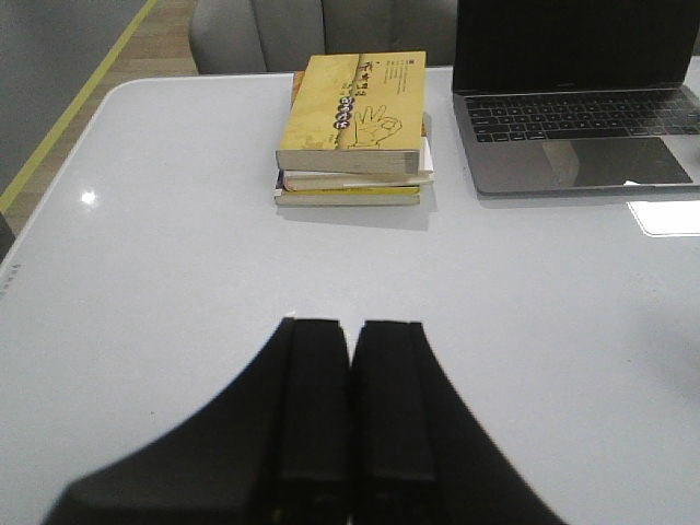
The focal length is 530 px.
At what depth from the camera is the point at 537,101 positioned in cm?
68.8

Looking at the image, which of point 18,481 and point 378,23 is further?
point 378,23

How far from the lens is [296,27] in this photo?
1012mm

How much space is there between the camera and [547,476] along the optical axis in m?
0.361

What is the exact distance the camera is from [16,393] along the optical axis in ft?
1.388

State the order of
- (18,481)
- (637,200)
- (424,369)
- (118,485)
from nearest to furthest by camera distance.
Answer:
(118,485), (424,369), (18,481), (637,200)

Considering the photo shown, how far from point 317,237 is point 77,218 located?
0.261m

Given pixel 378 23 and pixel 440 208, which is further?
pixel 378 23

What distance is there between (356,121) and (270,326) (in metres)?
0.237

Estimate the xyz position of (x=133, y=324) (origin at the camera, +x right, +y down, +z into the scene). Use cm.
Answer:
(-18.8, 7.5, 46.8)

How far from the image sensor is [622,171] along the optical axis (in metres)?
0.578

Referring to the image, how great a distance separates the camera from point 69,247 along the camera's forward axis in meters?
0.541

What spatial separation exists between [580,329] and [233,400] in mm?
419

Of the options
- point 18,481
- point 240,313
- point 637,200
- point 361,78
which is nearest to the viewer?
point 18,481

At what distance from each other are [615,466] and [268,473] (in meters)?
0.369

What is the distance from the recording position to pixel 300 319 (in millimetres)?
117

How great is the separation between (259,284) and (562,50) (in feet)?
1.599

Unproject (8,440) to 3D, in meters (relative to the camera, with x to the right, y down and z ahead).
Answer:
(-0.251, 0.148, 0.395)

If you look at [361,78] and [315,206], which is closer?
[315,206]

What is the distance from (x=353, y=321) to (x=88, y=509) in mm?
407

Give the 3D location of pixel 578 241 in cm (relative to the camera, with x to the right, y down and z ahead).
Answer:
(21.8, 0.3, 51.7)

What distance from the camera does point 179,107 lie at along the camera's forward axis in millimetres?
731

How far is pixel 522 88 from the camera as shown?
0.709m
